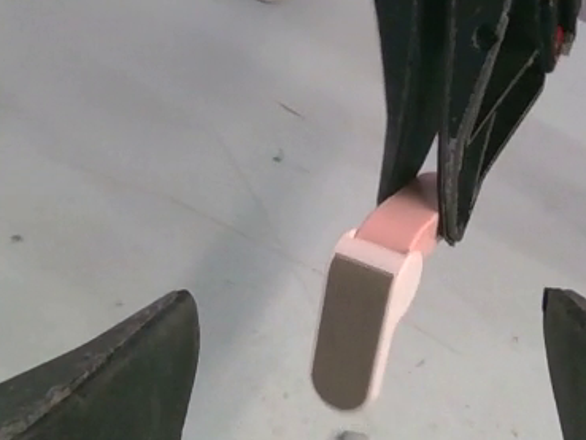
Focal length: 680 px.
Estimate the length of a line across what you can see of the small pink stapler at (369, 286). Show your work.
Real size ≈ 8.6 cm
Endpoints: (325, 401), (408, 186)
Apparent size = √((408 - 325)² + (401 - 186)²) = 230 px
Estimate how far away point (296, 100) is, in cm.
47.3
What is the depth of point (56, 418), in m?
0.085
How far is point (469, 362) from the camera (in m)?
0.375
